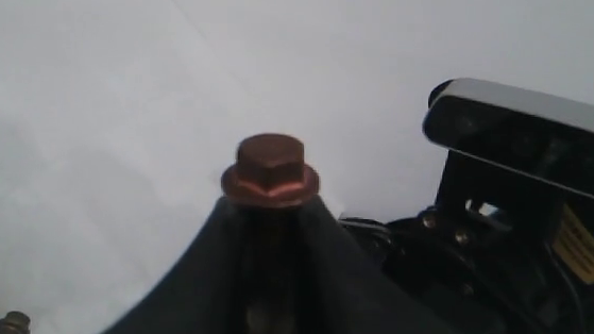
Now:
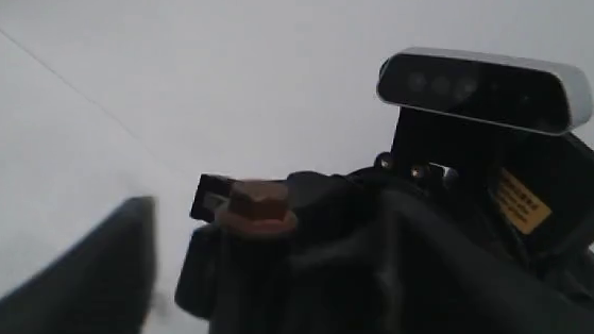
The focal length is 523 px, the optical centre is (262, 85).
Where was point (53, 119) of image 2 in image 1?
[133, 4]
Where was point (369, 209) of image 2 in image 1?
moved
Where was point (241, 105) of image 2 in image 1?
[322, 28]
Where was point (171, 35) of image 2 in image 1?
out of view
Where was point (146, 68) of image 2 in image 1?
out of view
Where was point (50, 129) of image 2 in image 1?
[129, 13]
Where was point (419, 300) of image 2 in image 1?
on the gripper
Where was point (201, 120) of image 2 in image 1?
[277, 35]
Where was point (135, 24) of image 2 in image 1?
out of view
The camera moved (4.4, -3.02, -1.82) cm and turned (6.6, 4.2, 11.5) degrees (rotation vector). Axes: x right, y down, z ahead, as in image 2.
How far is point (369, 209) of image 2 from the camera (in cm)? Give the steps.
Same point in image 1: it moved, so can't triangulate
Depth by eye ~ 19.6 cm
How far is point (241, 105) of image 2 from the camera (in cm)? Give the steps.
Same point in image 1: (322, 28)
Lens distortion: small
Corrected for the turn = (322, 28) rotated by (-6.6, -4.2, -11.5) degrees = (277, 81)
Parallax in x = 277 - 241 = 36 px
Pixels from centre = 277 - 262 = 15 px
Depth = (focal length * move right - pixels from centre * move ahead) / parallax = (523 * 4.4 - 15 * (-1.82)) / 36 = (2301.2 - (-27.3)) / 36 = 2328.5 / 36 = 64.7 cm
